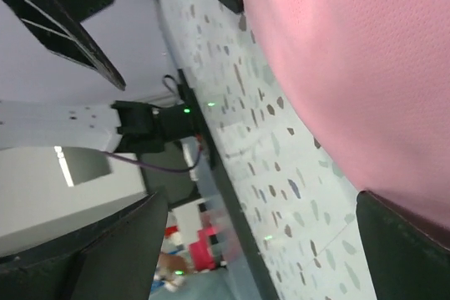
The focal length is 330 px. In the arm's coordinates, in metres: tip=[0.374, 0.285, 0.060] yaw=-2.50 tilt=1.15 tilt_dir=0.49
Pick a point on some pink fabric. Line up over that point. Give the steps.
Pink fabric: pixel (394, 49)
Where the gripper would land: (339, 171)
Gap right in the picture ≈ 0.018 m
Gap up in the picture ≈ 0.071 m
Picture right, in the arm's axes = (cos(yaw), sin(yaw)) = (cos(-2.50), sin(-2.50)) = (-0.801, -0.598)
Picture up, in the arm's axes = (-sin(yaw), cos(yaw)) = (0.598, -0.801)
Move = gap right * picture right + gap up * picture up = 0.018 * (-0.801, -0.598) + 0.071 * (0.598, -0.801) = (0.028, -0.068) m
Target = tip + move = (0.374, 0.285) + (0.028, -0.068) = (0.402, 0.217) m
Distance to move = sqrt(0.028^2 + (-0.068)^2) = 0.074 m
Already lined up (within 0.02 m)? 0.074 >= 0.02, so no
